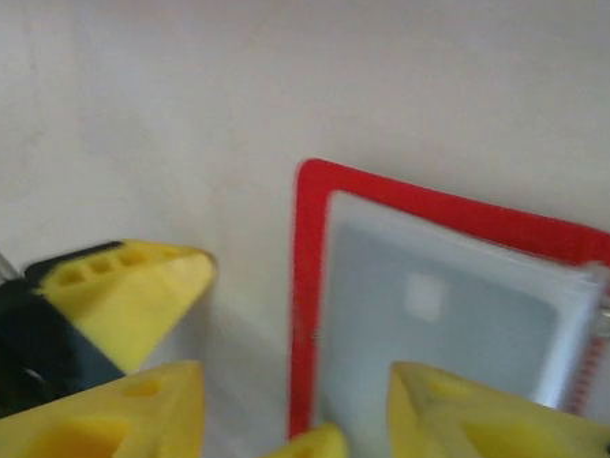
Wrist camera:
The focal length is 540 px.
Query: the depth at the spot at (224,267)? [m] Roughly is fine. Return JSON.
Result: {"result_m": 0.22}
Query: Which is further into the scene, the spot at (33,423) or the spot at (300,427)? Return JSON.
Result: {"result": "spot at (300,427)"}
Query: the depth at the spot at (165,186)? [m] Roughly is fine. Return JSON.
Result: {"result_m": 0.24}
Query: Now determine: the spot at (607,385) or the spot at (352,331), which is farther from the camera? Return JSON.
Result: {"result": "spot at (352,331)"}
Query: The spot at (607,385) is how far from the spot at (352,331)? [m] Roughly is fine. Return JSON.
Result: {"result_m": 0.07}
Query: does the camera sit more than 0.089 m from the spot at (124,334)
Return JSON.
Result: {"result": true}
